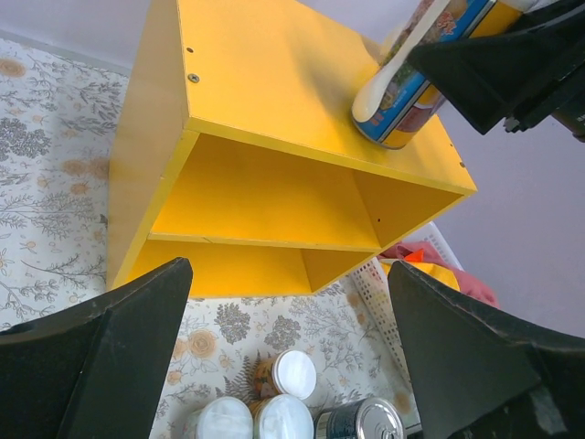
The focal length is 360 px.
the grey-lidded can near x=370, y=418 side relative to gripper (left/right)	Right.
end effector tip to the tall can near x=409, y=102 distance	0.201 m.
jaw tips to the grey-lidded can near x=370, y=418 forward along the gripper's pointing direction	0.019 m.
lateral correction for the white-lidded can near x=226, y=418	Left.
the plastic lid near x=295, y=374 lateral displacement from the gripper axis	0.005 m right.
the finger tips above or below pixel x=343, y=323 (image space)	Above.
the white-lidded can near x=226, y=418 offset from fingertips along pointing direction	0.008 m.
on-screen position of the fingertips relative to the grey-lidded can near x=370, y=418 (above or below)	Above.
